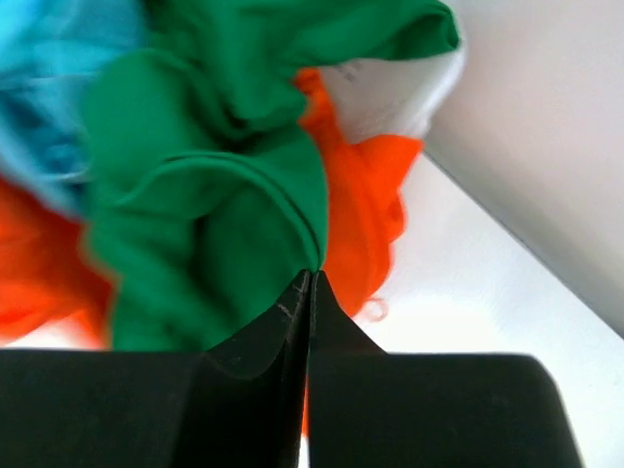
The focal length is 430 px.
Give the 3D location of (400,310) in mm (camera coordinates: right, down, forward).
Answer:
(66, 57, 315)

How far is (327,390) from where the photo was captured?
0.03 m

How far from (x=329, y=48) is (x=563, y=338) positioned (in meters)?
0.29

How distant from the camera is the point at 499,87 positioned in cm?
26.0

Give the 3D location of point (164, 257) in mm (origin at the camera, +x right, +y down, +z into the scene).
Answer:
(-62, 10, 183)

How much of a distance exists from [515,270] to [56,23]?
0.33 m

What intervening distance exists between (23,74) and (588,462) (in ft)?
1.50

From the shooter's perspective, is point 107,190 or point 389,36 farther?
point 389,36

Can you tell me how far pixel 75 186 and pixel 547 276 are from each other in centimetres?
33.8

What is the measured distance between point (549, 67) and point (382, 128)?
0.323 feet

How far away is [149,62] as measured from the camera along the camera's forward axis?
0.623 feet

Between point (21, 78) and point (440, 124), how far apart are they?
270mm

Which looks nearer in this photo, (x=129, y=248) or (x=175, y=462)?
(x=175, y=462)

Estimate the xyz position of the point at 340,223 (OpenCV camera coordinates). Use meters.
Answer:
(0.013, -0.005, 0.199)

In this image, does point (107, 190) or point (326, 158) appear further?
point (326, 158)

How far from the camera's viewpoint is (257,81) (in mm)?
215

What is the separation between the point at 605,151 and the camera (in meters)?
0.24

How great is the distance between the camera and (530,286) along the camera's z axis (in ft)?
1.09

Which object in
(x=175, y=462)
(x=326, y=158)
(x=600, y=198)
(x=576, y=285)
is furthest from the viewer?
(x=576, y=285)

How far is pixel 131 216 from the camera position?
0.18 metres

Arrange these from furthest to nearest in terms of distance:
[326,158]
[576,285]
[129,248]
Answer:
[576,285]
[326,158]
[129,248]

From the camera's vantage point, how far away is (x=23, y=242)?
0.633ft

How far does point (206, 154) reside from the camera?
164 mm
